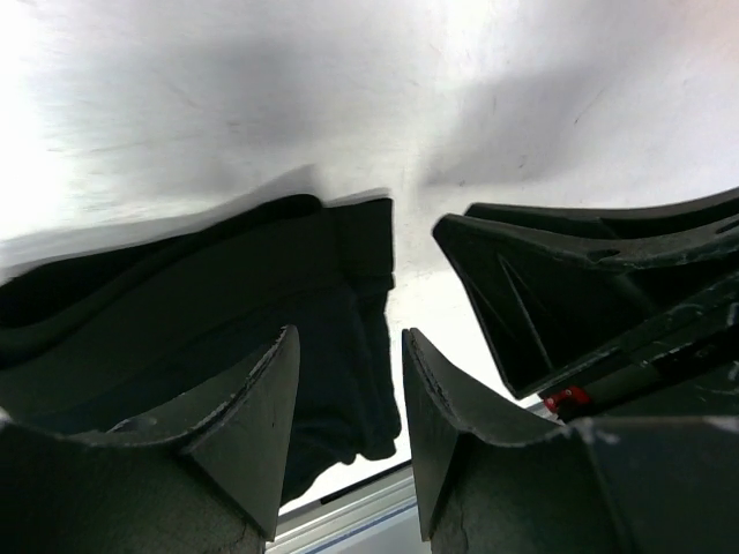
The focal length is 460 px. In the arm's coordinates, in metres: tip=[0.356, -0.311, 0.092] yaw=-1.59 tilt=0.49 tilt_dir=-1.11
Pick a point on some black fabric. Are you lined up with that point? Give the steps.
Black fabric: at (314, 264)
Where the gripper would land: (293, 236)
Error right in the image ≈ 0.009 m
Error up in the image ≈ -0.018 m
Image right, in the arm's axes = (cos(yaw), sin(yaw)) = (cos(-1.59), sin(-1.59)) = (-0.019, -1.000)
Image up, in the arm's axes = (-sin(yaw), cos(yaw)) = (1.000, -0.019)
Move = error right * image right + error up * image up = 0.009 * (-0.019, -1.000) + (-0.018) * (1.000, -0.019) = (-0.018, -0.009) m
New position = tip + move = (0.356, -0.311) + (-0.018, -0.009) = (0.338, -0.320) m
Length of the move = sqrt((-0.018)^2 + (-0.009)^2) = 0.02012 m
Lined up (within 0.02 m)? 0.02012 >= 0.02, so no
